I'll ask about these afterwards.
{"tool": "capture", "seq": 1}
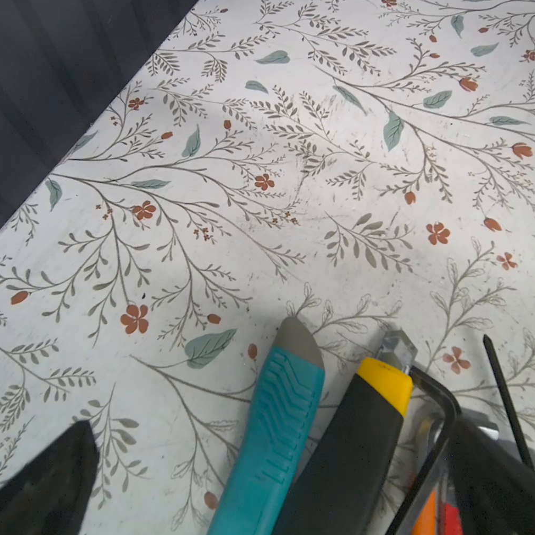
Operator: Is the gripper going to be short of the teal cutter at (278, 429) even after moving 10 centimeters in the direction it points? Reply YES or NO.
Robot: NO.
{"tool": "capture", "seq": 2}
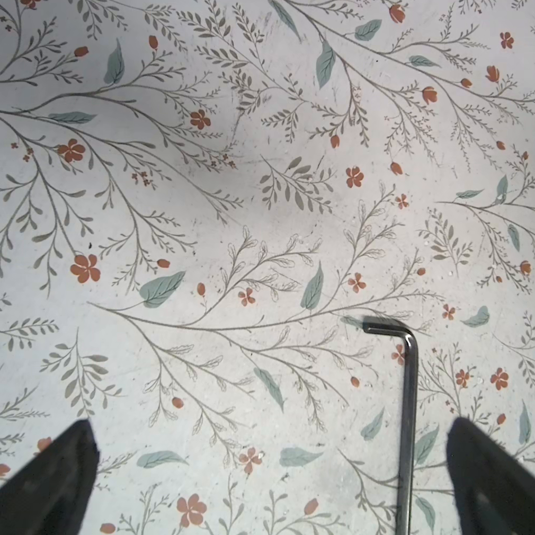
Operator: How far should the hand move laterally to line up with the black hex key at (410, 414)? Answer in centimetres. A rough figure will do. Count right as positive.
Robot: 11
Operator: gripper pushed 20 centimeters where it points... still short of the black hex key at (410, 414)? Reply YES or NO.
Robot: NO.
